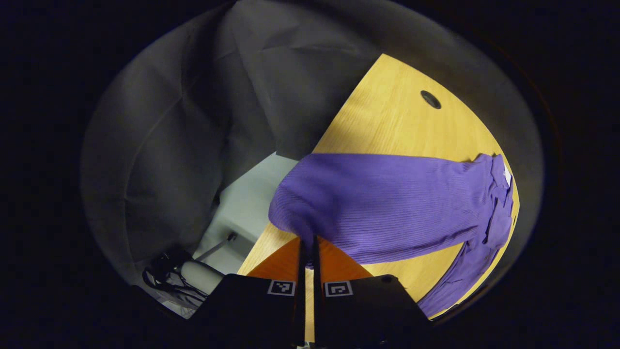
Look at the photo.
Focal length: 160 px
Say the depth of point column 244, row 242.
About 72.7 cm.
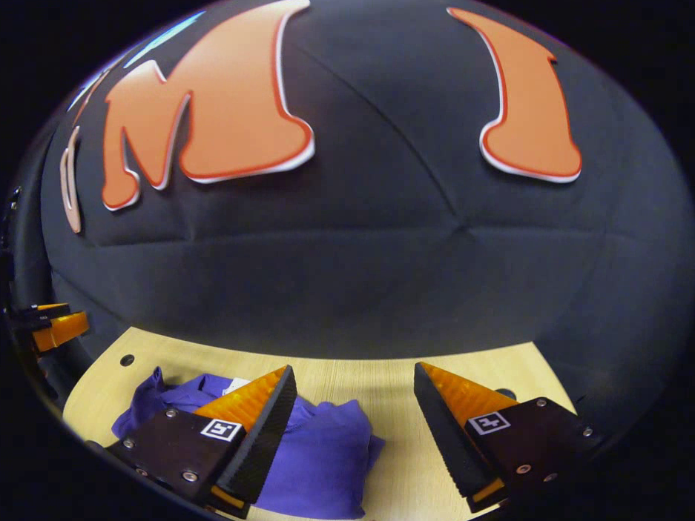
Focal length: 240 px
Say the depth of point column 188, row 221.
About 22.6 cm.
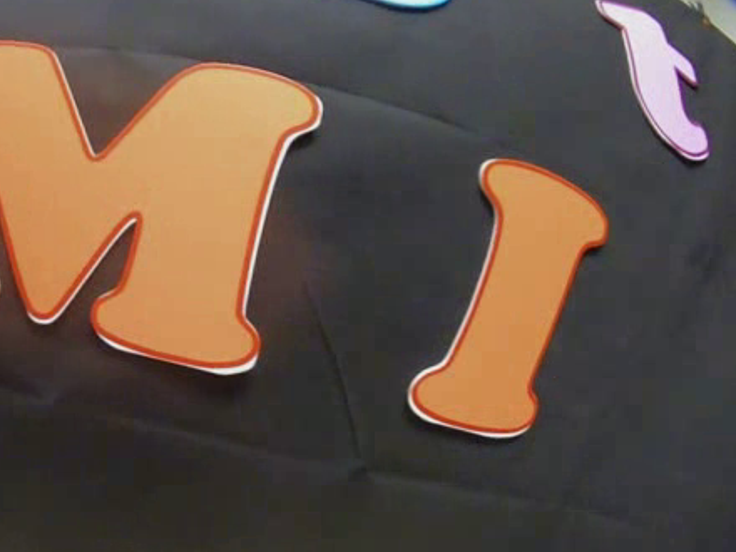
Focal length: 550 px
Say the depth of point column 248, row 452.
About 47.2 cm.
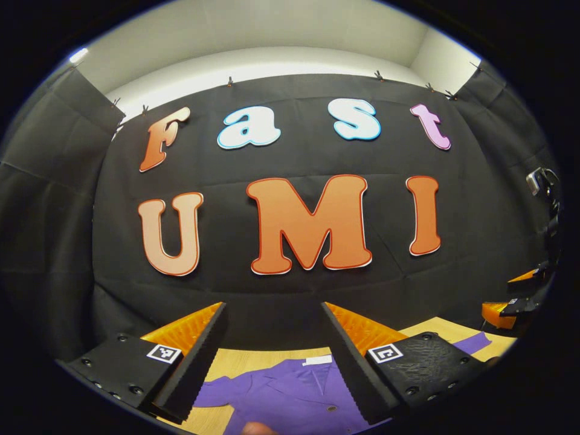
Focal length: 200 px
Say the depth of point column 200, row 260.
About 57.5 cm.
